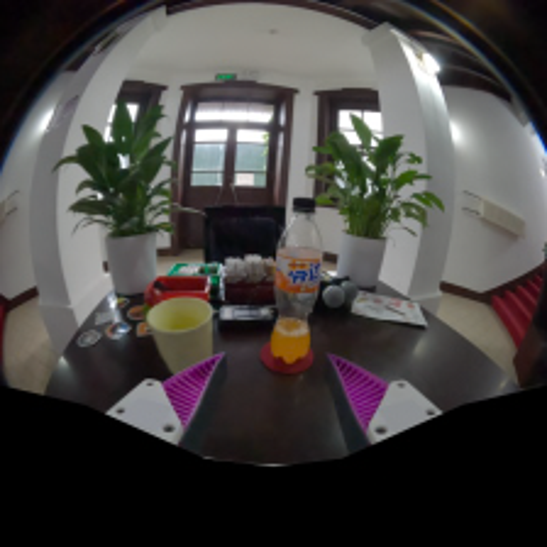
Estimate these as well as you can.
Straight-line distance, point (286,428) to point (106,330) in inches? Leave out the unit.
12.1

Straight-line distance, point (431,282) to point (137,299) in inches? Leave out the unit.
54.0

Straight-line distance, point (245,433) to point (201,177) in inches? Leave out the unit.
144.5

